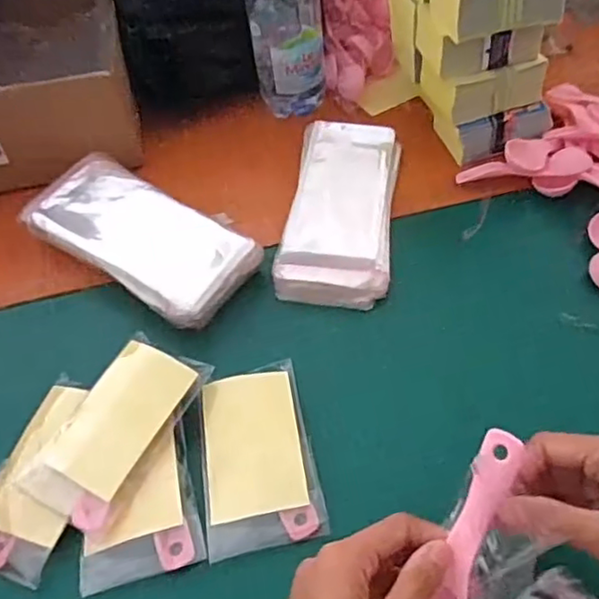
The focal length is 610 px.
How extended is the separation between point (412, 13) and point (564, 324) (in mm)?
306

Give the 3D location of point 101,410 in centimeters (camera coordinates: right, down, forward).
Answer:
(-12.6, 7.0, 40.3)

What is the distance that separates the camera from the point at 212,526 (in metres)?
0.377

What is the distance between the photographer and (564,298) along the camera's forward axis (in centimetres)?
46.8

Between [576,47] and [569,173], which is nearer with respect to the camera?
[569,173]

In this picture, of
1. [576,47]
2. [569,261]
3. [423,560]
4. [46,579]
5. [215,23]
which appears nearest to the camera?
[423,560]

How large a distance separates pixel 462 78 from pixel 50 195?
1.175 feet

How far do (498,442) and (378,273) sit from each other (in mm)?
188

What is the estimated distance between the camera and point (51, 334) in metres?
0.468

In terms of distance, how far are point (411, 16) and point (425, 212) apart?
18.1 centimetres

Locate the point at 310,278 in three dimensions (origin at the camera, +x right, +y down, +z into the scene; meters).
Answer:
(0.009, -0.017, 0.467)

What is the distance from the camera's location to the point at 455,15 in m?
0.460

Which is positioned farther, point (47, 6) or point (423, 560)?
point (47, 6)

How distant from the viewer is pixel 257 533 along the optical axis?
0.375 meters

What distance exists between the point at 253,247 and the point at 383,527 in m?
0.232

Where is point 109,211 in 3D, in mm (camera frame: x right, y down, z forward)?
(-152, -72, 496)

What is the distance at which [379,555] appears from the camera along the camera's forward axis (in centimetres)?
30.2

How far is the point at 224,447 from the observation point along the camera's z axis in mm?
404

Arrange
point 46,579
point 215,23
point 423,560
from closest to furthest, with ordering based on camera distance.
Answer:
point 423,560, point 46,579, point 215,23

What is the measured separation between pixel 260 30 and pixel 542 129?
274 millimetres

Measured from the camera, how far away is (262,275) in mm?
490

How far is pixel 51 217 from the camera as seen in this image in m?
0.492

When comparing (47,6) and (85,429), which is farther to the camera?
(47,6)
